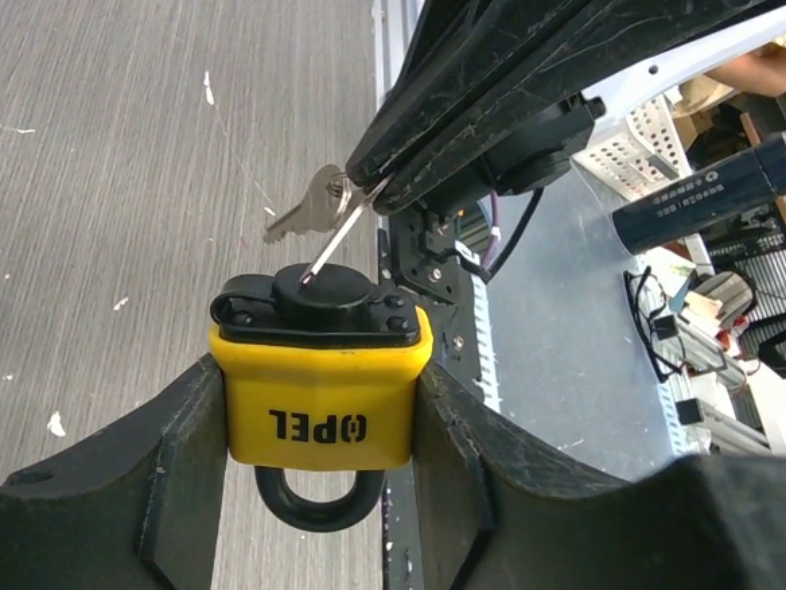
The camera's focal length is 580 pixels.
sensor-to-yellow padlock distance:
12.3 cm.
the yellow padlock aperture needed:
4.3 cm.
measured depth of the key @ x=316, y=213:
14.9 cm.
